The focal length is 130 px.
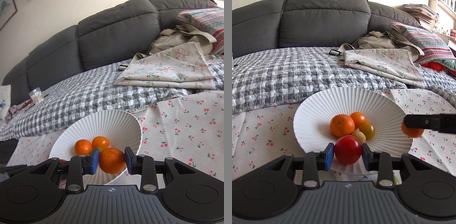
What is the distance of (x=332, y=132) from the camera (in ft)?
0.72

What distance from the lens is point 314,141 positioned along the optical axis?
0.19 metres

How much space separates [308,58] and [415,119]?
0.42 m

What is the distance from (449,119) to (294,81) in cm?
32.3

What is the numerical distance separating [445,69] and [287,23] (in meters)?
1.04

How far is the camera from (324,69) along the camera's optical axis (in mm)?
353

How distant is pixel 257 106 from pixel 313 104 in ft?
0.50

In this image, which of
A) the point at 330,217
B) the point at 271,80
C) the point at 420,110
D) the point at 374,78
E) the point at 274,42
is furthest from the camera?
the point at 274,42

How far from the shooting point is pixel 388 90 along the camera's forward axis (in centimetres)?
35.0

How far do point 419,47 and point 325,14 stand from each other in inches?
22.62

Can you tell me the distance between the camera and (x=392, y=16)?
737 millimetres

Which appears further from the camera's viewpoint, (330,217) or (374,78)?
(374,78)

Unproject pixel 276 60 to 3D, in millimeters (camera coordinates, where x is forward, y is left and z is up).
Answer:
(404, 250, 193)

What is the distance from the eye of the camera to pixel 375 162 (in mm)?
96

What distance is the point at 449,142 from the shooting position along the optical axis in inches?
9.02

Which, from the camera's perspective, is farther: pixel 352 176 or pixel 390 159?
pixel 352 176

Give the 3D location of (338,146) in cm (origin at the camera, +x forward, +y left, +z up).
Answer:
(14.3, 0.7, -3.9)

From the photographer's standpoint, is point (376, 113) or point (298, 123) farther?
point (376, 113)

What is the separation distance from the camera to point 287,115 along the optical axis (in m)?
0.27

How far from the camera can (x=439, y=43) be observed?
1.617 ft

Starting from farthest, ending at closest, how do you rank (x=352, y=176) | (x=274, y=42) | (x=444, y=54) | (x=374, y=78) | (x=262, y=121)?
(x=274, y=42)
(x=444, y=54)
(x=374, y=78)
(x=262, y=121)
(x=352, y=176)

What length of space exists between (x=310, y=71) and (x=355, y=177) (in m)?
0.29

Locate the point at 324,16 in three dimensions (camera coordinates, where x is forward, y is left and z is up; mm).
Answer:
(619, 125, 585)
